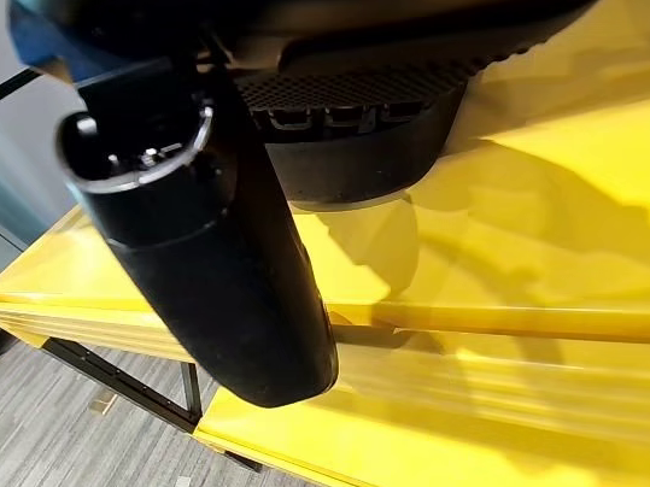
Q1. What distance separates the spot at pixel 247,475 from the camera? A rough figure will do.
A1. 80 cm

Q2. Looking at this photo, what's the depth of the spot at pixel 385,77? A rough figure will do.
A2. 6 cm

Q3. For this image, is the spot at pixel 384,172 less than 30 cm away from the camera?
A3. yes

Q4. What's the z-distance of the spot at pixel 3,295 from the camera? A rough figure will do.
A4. 37 cm

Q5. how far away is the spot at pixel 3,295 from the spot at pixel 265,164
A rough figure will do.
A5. 45 cm

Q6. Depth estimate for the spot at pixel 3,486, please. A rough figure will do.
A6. 109 cm

